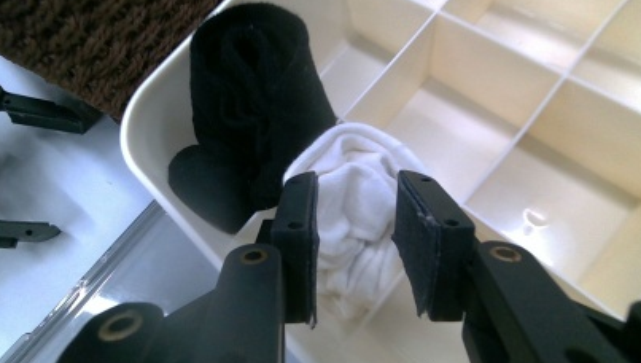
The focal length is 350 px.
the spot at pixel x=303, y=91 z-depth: 122 millimetres
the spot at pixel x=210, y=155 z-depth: 142 millimetres
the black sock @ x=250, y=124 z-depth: 127 millimetres
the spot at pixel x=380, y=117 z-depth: 169 millimetres
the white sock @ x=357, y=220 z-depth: 127 millimetres
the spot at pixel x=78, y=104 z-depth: 246 millimetres
